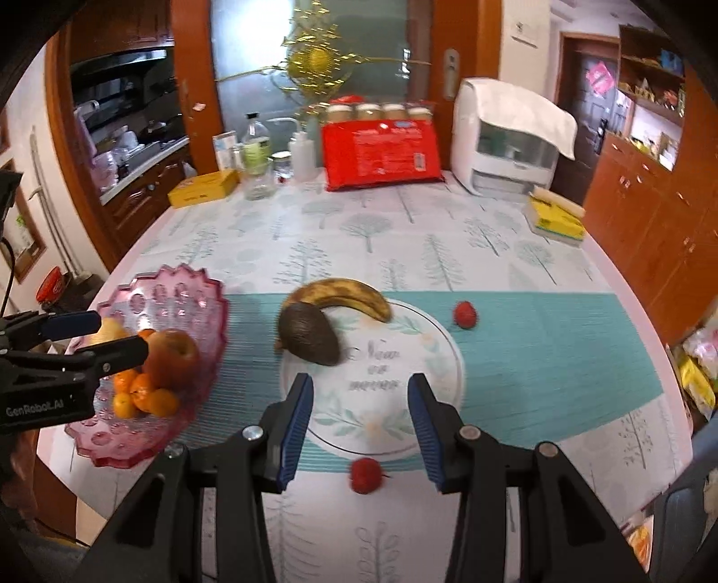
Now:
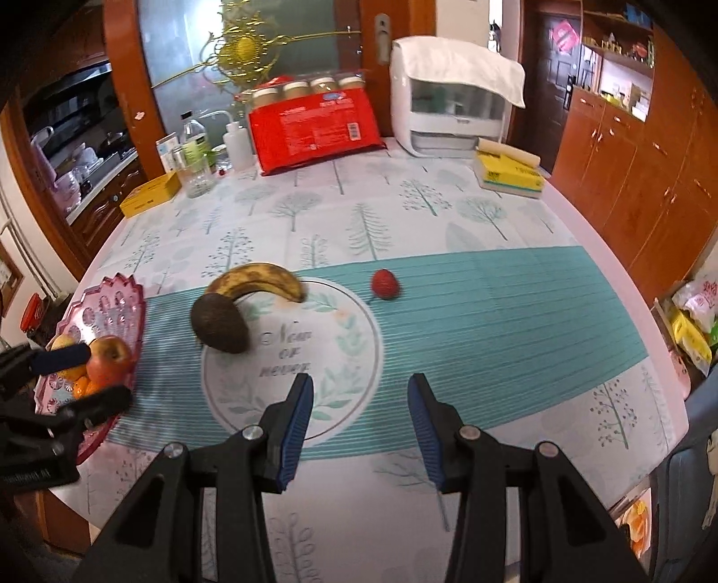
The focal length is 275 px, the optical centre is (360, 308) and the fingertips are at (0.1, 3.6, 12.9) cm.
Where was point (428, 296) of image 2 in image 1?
[499, 329]
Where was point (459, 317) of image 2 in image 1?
[524, 350]
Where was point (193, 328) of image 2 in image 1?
[278, 335]
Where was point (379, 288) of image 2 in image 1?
[462, 318]
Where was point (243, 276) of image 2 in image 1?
[330, 290]
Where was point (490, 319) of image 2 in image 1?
[547, 353]
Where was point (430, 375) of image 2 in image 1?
[502, 396]
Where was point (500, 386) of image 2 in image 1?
[552, 410]
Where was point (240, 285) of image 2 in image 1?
[327, 298]
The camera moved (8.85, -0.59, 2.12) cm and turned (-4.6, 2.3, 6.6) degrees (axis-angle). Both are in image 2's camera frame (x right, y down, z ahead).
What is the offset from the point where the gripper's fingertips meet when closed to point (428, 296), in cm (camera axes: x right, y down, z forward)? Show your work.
Same point in image 1: (499, 329)
Lens distortion: too large to triangulate
Depth by eye ≈ 31.3 cm
Right of the camera ≈ 8.0 cm
Down from the camera ≈ -1.4 cm
From the fingertips = (right, down, depth) - fingertips = (8.0, -1.4, 31.3) - (0.1, 3.6, 12.9) = (7.9, -5.0, 18.4) cm
Between the fingers? no
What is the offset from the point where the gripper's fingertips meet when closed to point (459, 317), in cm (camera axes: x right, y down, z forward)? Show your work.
Same point in image 1: (524, 350)
Lens distortion: too large to triangulate
Depth by eye ≈ 29.4 cm
Right of the camera ≈ 11.1 cm
Down from the camera ≈ 1.0 cm
From the fingertips = (right, down, depth) - fingertips = (11.1, 1.0, 29.4) - (0.1, 3.6, 12.9) = (11.0, -2.6, 16.5) cm
Between the fingers? no
